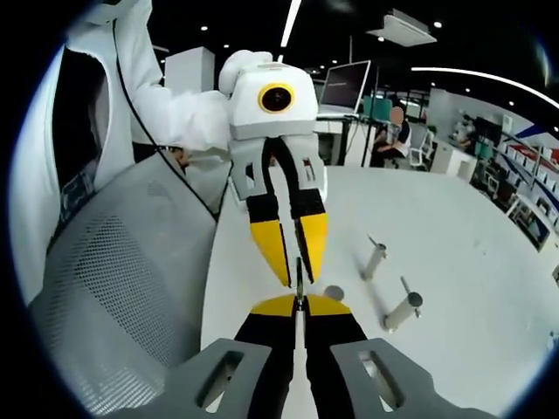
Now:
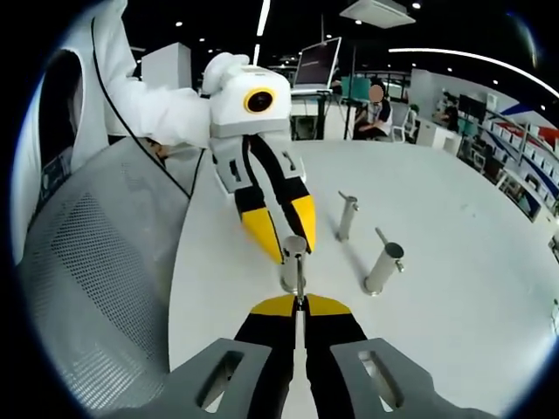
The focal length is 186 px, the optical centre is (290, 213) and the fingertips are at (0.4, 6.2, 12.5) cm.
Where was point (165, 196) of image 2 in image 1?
[193, 218]
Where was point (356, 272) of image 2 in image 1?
[377, 311]
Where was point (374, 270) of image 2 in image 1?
[394, 311]
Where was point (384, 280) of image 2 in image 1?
[402, 320]
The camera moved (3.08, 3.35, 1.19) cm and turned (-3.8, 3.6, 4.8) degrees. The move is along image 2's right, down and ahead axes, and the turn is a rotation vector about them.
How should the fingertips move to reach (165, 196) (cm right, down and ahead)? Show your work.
Same point in image 1: (193, 218)
Lens distortion: too large to triangulate
Estimated depth ≈ 26.2 cm
Right of the camera ≈ -21.1 cm
Down from the camera ≈ -2.8 cm
From the fingertips = (right, down, depth) − fingertips = (-21.1, -2.8, 26.2) − (0.4, 6.2, 12.5) = (-21.5, -9.0, 13.7) cm
Would the fingertips close on that exact spot? no
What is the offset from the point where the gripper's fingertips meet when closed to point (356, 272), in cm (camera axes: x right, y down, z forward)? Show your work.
Same point in image 1: (377, 311)
Lens distortion: too large to triangulate
Estimated depth ≈ 19.6 cm
Right of the camera ≈ 7.5 cm
Down from the camera ≈ 6.8 cm
From the fingertips = (right, down, depth) − fingertips = (7.5, 6.8, 19.6) − (0.4, 6.2, 12.5) = (7.1, 0.6, 7.1) cm
Would the fingertips close on that exact spot? no
